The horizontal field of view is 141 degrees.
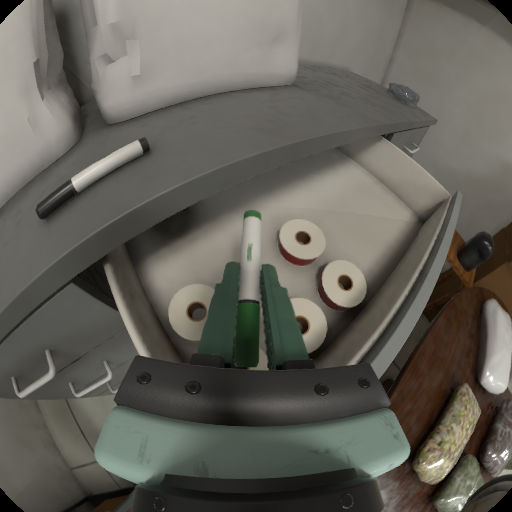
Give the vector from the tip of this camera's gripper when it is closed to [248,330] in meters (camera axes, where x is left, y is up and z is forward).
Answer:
(0.000, -0.038, -0.030)

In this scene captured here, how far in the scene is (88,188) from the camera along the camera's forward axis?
0.150 metres

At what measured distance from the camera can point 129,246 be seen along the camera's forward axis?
30.2 centimetres

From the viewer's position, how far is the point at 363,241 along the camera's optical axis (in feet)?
1.127

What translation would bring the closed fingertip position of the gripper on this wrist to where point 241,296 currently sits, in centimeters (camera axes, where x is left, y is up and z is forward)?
(0.6, -1.7, -1.5)

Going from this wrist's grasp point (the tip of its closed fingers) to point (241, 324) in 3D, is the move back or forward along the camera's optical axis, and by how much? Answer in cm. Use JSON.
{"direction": "back", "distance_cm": 2.7}

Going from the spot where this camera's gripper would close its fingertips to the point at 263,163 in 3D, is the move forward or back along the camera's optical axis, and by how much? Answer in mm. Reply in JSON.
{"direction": "forward", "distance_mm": 32}

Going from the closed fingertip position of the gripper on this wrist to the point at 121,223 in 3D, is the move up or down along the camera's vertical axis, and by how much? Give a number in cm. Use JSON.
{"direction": "up", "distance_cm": 3.9}

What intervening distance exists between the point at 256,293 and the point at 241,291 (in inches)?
0.45

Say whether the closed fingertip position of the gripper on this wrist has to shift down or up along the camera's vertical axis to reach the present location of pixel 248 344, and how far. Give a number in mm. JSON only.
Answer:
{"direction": "down", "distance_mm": 47}

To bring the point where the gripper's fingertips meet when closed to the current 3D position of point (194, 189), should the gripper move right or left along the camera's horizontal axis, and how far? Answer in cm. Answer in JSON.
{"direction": "left", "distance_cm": 4.9}

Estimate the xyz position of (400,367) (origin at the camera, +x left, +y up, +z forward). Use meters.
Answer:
(-0.989, -0.763, 1.040)

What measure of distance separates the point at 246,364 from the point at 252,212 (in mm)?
130

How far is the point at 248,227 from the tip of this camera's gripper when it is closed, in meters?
0.041

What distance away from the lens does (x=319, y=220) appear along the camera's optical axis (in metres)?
0.357

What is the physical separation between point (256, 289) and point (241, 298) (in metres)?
0.013

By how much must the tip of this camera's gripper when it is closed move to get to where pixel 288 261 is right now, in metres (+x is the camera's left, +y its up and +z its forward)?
(-0.053, 0.005, 0.141)

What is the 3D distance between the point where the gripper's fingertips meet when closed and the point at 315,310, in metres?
0.127

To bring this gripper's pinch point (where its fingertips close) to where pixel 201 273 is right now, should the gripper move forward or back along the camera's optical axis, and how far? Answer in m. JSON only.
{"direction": "forward", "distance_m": 0.123}

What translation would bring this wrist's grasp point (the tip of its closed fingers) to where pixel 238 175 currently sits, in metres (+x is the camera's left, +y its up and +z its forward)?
(0.012, 0.091, 0.024)
